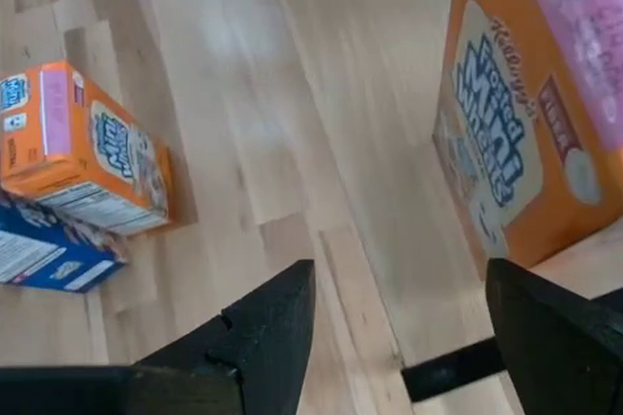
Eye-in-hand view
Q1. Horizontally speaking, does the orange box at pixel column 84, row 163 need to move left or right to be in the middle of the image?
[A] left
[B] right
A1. B

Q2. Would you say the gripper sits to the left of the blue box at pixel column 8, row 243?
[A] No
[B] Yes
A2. A

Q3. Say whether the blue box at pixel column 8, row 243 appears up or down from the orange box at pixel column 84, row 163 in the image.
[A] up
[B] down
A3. B

